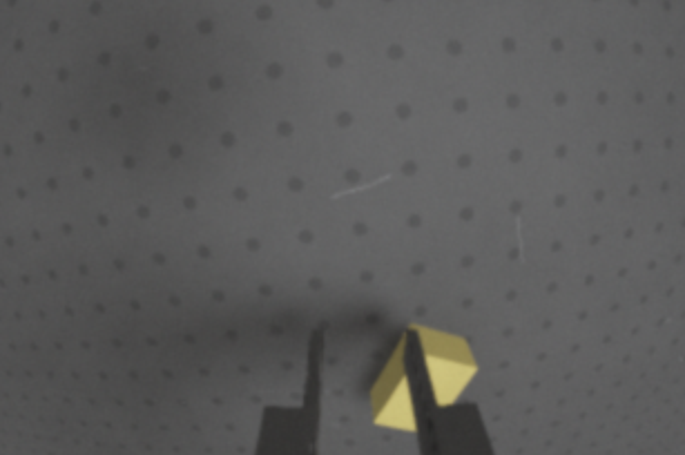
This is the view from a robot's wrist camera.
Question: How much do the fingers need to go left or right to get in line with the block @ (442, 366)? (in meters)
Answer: 0.033 meters to the right.

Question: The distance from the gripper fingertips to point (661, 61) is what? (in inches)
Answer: ~7.1 inches.

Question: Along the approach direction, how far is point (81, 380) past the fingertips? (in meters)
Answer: ~0.018 meters.

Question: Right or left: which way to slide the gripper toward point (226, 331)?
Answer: Left.

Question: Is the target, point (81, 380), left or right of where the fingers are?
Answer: Left.

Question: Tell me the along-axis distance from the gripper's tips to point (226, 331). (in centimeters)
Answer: ~1.9 centimeters.

